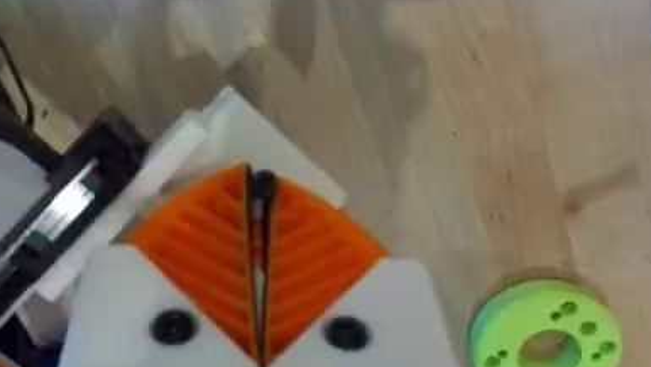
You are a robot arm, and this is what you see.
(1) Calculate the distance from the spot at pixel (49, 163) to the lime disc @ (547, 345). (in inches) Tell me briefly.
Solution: approx 13.8in
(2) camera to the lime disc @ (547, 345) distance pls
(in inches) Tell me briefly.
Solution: About 16.7in from the camera.
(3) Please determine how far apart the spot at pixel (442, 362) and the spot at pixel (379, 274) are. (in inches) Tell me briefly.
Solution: Straight line: 1.2in.
